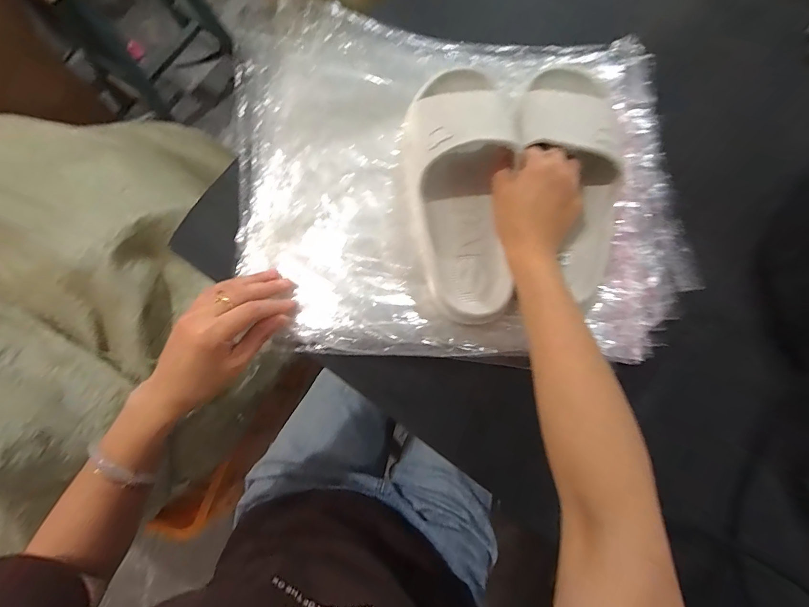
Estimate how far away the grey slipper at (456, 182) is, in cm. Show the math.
Edge pixels: (458, 69), (458, 321)
Real size across the view ~ 24.3 cm
Size in pixels = 321 - 69 = 252 px
Focal length ~ 380 px
Depth = focal length * real size / size in pixels = 380 * 24.3 / 252 = 36.6 cm
